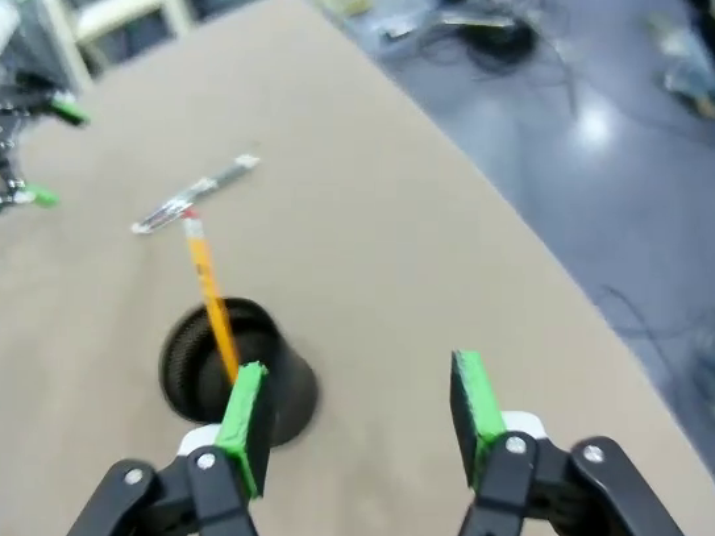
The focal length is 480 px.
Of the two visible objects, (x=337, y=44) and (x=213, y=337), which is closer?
(x=213, y=337)

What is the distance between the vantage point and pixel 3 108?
0.324 meters

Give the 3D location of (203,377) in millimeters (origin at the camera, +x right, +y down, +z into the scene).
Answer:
(-108, 76, 316)

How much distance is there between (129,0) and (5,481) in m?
1.443

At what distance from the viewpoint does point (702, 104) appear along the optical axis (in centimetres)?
151.7

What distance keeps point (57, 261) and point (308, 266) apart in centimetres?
29.3

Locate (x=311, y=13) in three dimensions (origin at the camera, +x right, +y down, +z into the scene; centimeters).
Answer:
(-6.5, -35.9, 60.6)

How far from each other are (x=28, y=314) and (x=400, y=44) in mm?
1843

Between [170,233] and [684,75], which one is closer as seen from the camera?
[170,233]

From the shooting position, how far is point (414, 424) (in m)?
0.331

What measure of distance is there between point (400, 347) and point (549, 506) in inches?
10.56

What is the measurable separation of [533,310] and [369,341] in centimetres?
13.2

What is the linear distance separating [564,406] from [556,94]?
1.622m

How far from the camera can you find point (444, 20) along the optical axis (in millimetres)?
1828

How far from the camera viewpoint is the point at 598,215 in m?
1.350

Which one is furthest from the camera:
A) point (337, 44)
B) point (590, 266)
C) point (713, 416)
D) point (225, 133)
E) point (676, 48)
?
point (676, 48)

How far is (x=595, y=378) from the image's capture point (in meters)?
0.325

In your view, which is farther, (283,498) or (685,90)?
(685,90)

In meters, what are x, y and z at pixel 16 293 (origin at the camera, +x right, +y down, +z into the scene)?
(-0.386, 0.027, 0.443)

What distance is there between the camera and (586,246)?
4.280ft

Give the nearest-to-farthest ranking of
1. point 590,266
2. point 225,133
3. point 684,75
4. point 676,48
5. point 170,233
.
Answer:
point 170,233 → point 225,133 → point 590,266 → point 684,75 → point 676,48

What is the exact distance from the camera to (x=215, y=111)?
0.527 meters

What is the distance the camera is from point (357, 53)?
0.540m
